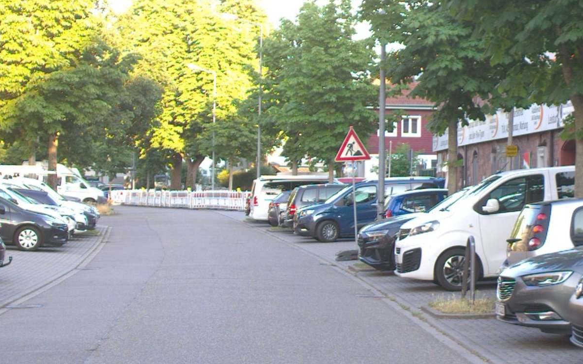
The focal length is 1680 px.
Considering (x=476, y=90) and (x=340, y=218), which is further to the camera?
(x=340, y=218)

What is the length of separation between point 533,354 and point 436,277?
9324mm

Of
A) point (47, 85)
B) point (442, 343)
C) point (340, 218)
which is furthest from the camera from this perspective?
point (47, 85)

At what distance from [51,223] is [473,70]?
521 inches

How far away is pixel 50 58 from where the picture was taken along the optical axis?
52144 millimetres

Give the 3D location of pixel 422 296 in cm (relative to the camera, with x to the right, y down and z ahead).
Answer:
(209, 181, 2668)

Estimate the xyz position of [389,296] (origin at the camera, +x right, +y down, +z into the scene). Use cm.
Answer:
(159, 184, 2711)

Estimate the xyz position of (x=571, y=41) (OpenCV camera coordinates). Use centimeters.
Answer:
(358, -179, 2142)

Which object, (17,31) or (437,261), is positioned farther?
(17,31)

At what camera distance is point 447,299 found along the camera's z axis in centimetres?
2559

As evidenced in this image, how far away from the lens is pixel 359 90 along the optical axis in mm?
58703

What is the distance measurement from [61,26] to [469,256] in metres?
29.1

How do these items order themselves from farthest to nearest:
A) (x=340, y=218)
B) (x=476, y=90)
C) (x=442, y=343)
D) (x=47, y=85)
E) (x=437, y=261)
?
(x=47, y=85) → (x=340, y=218) → (x=476, y=90) → (x=437, y=261) → (x=442, y=343)

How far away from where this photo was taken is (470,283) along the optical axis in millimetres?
26109

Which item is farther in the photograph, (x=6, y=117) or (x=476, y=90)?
(x=6, y=117)

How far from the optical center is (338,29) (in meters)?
59.3

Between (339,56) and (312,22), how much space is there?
12251 millimetres

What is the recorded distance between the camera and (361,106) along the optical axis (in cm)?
5809

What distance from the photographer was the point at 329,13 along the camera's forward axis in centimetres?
5966

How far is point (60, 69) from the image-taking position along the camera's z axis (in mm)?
52906

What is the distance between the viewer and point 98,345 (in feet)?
57.4

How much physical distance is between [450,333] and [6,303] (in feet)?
24.8

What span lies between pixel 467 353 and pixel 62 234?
2462cm
